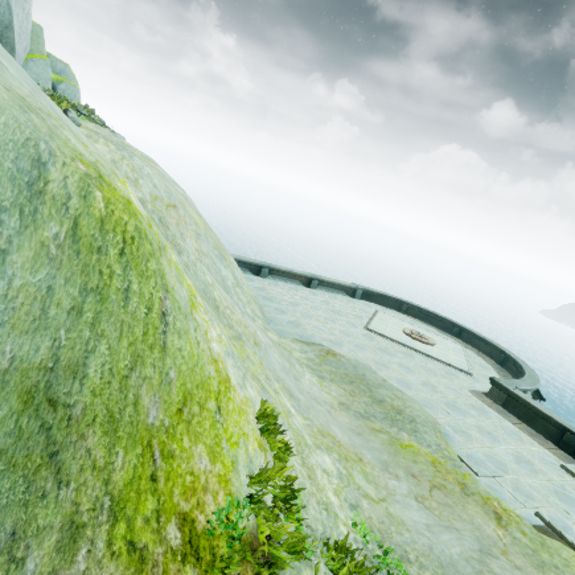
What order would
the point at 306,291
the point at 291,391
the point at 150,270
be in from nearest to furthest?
the point at 150,270 → the point at 291,391 → the point at 306,291

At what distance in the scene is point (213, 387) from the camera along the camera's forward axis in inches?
213

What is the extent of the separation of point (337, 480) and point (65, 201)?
6.95 meters

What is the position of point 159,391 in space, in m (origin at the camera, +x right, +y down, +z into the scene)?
(-1.41, 1.14, 4.57)

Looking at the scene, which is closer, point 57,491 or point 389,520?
point 57,491

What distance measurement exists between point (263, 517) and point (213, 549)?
3.34 ft

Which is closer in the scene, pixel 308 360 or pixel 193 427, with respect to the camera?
pixel 193 427

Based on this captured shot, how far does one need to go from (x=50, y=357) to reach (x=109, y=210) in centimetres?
151

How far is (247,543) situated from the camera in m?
4.95

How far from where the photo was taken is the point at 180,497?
4.54 m

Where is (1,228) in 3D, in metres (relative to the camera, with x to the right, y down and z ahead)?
(-2.46, -0.51, 3.50)

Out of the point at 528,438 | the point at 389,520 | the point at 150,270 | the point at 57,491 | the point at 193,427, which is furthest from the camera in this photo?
the point at 528,438

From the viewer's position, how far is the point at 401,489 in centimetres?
937

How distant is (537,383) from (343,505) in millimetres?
17376

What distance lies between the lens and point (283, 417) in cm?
810

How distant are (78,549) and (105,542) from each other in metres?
0.26

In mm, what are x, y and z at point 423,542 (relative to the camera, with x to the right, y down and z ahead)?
(2495, 4728, 8039)

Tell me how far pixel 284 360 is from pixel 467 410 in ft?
30.0

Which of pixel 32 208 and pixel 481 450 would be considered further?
pixel 481 450

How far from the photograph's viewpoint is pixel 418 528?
27.5 ft

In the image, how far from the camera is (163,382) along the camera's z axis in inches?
182

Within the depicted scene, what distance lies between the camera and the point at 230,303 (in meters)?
10.1

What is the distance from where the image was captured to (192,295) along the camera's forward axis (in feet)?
19.4
